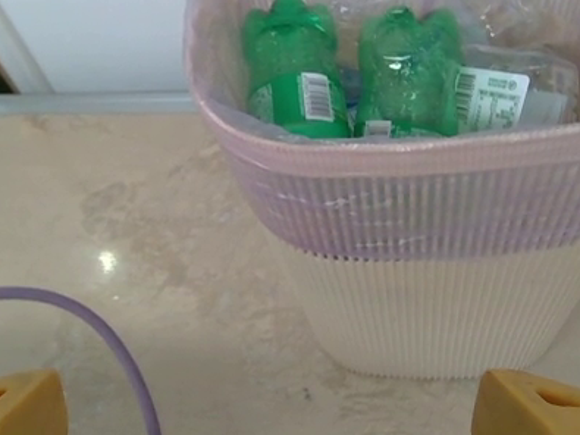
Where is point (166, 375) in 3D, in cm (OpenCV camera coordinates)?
(-11.0, 13.9, 51.5)

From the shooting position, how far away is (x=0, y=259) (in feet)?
2.06

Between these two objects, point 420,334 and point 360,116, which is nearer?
point 360,116

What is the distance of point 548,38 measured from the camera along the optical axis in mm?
419

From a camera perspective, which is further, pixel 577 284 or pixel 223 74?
pixel 577 284

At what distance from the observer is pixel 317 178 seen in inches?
9.83

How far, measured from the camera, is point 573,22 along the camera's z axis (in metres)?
0.39

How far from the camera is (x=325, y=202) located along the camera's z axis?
0.874 ft

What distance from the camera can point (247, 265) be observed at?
0.57 m

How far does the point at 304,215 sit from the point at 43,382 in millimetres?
204

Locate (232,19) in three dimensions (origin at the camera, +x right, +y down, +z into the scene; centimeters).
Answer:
(-3.6, -12.3, 35.3)

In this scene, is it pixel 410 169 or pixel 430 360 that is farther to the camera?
pixel 430 360

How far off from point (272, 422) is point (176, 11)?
512 mm

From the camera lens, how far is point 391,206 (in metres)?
0.26

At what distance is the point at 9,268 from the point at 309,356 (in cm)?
34.7

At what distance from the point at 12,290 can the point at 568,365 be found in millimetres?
528

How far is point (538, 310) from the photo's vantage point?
1.205 feet

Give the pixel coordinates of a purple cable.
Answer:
(103, 326)

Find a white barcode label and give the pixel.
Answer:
(502, 96)
